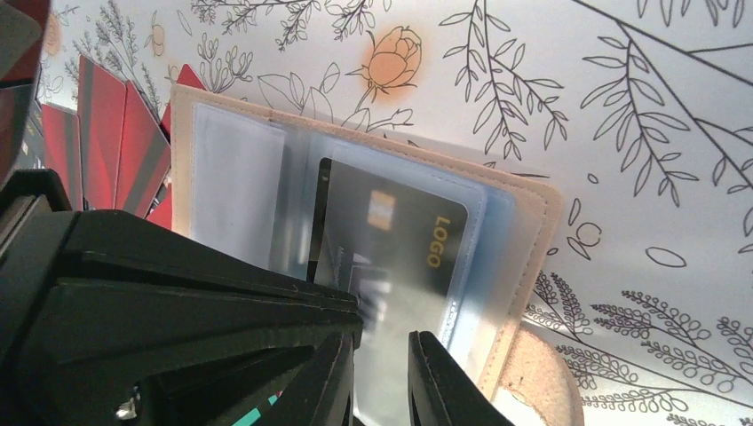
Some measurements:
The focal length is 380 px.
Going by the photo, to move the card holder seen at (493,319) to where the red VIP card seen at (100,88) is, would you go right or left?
Left.
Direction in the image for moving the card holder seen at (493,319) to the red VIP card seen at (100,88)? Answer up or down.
Up.
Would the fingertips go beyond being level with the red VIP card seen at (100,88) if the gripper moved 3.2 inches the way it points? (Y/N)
N.
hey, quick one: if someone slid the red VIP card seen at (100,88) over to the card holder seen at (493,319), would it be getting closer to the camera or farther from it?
Closer.
